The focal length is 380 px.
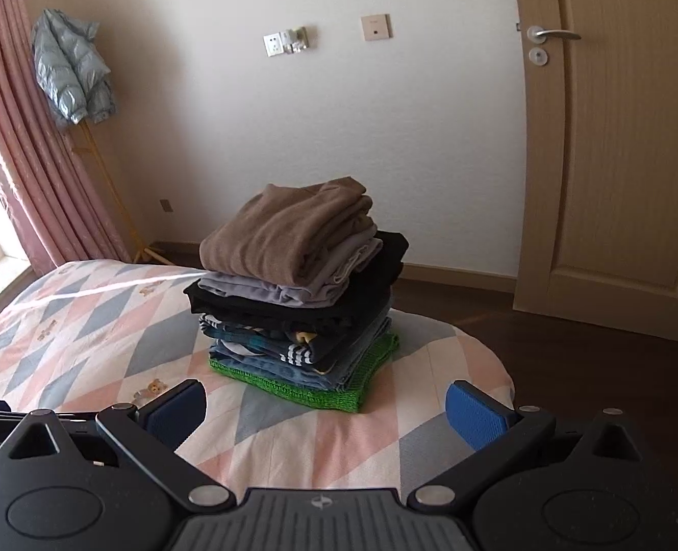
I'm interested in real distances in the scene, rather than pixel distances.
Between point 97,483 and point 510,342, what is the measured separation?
1405mm

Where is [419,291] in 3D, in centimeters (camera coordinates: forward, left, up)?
(159.0, -34.1, -6.6)

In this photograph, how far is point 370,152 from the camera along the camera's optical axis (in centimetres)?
140.7

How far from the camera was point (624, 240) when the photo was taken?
1023 mm

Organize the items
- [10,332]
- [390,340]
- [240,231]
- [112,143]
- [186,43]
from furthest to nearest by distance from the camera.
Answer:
[112,143] → [186,43] → [10,332] → [390,340] → [240,231]

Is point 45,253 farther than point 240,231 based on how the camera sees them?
Yes

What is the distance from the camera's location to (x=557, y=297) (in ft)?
4.128

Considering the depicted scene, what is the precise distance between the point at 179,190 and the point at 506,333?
1779mm

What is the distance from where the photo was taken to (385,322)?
1.983 feet

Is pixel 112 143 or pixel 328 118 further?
pixel 112 143

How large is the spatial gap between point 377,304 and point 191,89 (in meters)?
1.546

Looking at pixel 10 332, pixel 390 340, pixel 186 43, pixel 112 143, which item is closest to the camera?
pixel 390 340

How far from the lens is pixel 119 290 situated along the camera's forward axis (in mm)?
899

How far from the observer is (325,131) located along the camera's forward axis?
142.5 cm

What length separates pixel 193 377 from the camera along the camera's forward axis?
0.632 m

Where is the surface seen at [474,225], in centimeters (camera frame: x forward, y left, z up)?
(140.4, -52.2, 19.8)

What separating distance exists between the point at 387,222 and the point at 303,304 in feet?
3.877

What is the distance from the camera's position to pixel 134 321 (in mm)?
759

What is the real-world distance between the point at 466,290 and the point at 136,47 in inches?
76.39

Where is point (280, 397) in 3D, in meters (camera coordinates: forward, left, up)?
(0.560, 0.090, -0.186)

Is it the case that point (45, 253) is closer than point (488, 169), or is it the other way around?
point (488, 169)

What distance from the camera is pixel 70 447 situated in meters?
0.058

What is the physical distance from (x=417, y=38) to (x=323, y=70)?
1.218 feet
